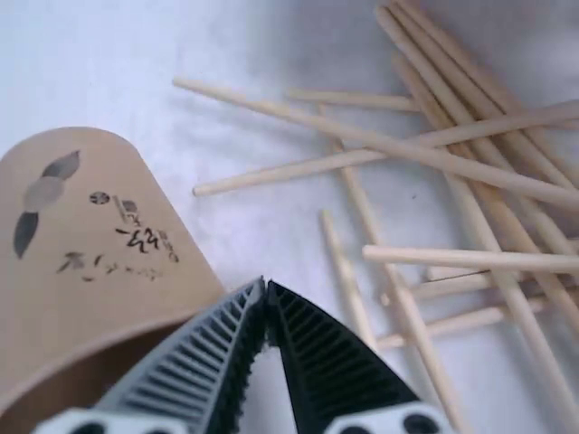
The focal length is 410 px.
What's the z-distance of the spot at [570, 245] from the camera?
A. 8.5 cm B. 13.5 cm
B.
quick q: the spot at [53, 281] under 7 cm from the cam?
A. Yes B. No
B.
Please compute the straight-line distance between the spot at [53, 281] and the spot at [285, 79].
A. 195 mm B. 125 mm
B.
